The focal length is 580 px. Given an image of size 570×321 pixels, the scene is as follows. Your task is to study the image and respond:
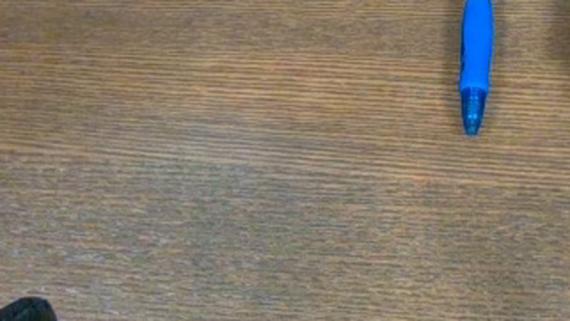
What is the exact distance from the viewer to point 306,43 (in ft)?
0.770

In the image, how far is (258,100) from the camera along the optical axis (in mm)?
228

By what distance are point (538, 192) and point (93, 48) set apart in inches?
7.55

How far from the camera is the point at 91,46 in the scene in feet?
0.847

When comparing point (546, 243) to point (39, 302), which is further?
point (546, 243)

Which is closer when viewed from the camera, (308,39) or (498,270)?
(498,270)

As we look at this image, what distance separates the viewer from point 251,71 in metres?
0.235

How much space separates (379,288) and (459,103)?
7.4 cm

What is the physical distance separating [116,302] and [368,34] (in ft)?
0.448

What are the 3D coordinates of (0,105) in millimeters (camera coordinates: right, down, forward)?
(-119, -24, 256)

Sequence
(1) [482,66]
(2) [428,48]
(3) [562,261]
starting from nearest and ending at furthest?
(3) [562,261]
(1) [482,66]
(2) [428,48]

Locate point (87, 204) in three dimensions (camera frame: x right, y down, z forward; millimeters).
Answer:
(-73, 16, 226)

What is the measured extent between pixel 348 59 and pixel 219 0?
0.221 ft

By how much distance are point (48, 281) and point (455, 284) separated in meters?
0.142

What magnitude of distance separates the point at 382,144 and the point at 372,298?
55 millimetres

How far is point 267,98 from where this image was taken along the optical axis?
0.228m

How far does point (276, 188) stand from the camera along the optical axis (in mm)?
211

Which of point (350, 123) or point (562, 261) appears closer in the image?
point (562, 261)

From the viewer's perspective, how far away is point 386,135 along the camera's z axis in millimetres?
210

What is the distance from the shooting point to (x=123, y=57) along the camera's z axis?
0.252 m

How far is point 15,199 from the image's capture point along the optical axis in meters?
0.234

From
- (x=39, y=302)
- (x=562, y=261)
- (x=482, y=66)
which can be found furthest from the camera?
(x=482, y=66)

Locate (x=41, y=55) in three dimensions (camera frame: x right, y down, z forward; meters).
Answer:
(-0.105, -0.046, 0.262)
